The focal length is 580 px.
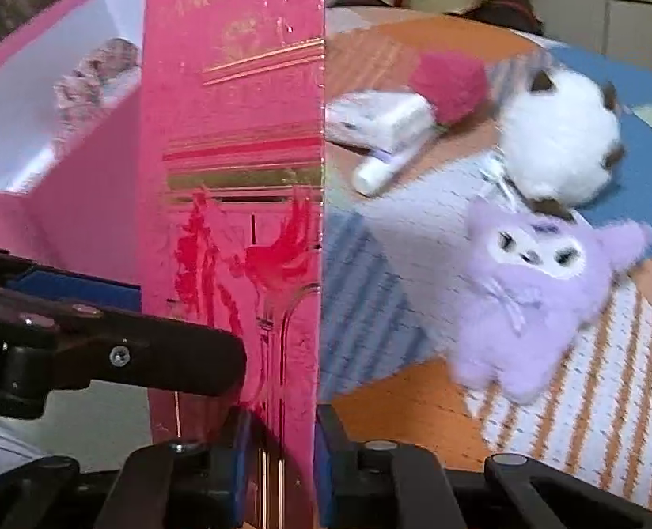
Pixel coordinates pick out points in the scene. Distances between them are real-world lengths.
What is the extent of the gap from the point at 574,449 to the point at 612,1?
0.985 m

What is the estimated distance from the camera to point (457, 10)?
2.760 ft

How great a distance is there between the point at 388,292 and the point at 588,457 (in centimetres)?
13.8

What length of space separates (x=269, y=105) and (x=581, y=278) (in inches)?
7.91

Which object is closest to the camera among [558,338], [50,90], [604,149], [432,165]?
[558,338]

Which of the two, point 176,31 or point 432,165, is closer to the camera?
point 176,31

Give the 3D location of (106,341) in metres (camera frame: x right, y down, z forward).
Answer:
(-0.047, 0.016, 0.120)

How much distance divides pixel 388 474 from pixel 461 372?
17.9 cm

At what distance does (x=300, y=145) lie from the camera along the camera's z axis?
12.1cm

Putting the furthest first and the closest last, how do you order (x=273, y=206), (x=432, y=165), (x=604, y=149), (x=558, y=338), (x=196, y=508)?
(x=432, y=165) > (x=604, y=149) > (x=558, y=338) > (x=273, y=206) > (x=196, y=508)

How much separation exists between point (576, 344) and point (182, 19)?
23.6 centimetres

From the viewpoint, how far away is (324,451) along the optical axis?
0.107 metres

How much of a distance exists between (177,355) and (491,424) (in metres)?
0.170

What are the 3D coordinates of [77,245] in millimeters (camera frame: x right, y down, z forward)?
(-128, -11, 287)

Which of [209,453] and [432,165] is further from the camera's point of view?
[432,165]

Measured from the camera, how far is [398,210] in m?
0.360

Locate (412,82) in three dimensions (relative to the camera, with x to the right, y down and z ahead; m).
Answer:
(0.060, -0.124, 0.388)

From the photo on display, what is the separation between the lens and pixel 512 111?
335 millimetres

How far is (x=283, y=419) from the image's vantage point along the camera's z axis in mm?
135

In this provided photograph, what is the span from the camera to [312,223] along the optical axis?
12.2cm

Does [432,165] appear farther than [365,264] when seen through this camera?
Yes

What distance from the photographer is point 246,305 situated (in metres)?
0.152

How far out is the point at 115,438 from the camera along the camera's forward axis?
272 millimetres
